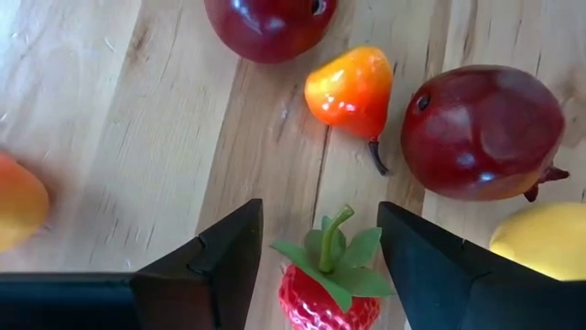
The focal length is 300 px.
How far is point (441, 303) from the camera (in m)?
0.068
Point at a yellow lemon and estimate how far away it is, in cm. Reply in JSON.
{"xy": [543, 240], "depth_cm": 9.2}
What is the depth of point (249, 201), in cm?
10.7
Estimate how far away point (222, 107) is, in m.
0.117
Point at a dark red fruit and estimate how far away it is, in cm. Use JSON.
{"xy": [481, 130], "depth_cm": 8.5}
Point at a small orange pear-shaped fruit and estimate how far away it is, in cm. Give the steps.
Pixel: (352, 90)
Edge pixels: (309, 108), (387, 111)
Size in pixels = √((387 - 309)² + (111 - 108)²) = 78 px
True size ≈ 2.8 cm
Depth = focal length × true size / size in pixels = 300 × 2.8 / 78 = 10.8 cm
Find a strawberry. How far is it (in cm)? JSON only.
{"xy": [328, 280], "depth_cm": 8.8}
